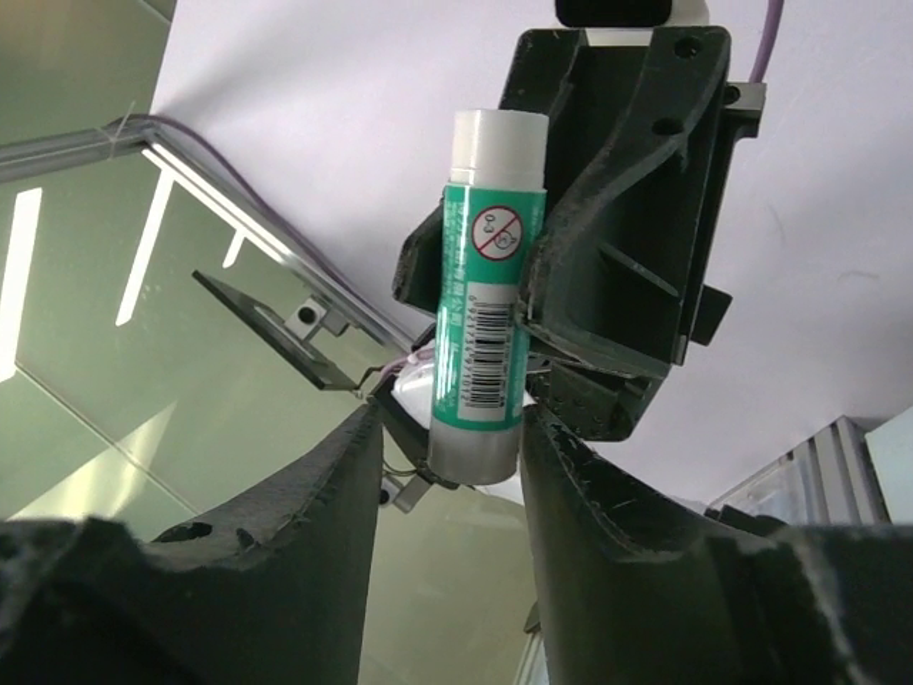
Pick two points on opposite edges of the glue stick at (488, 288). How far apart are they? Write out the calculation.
Physical size: about 7.1 cm
Endpoints: (477, 485), (499, 110)
Size in pixels = sqrt((499 - 477)^2 + (485 - 110)^2) = 376 px
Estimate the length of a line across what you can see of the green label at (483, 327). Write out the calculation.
Physical size: about 4.5 cm
Endpoints: (475, 428), (494, 191)
Size in pixels = sqrt((494 - 475)^2 + (428 - 191)^2) = 238 px
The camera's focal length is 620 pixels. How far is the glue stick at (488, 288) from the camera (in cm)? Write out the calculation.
Distance = focal length * physical size / size in pixels = 620 * 7.1 / 376 = 11.7 cm
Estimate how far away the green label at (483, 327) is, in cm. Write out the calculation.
Distance = focal length * physical size / size in pixels = 620 * 4.5 / 238 = 11.7 cm
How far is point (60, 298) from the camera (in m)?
1.356
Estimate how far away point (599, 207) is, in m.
0.136
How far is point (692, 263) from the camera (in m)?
0.183
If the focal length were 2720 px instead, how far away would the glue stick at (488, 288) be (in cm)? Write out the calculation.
Distance = focal length * physical size / size in pixels = 2720 * 7.1 / 376 = 51.4 cm
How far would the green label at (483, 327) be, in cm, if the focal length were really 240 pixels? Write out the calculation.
Distance = focal length * physical size / size in pixels = 240 * 4.5 / 238 = 4.5 cm
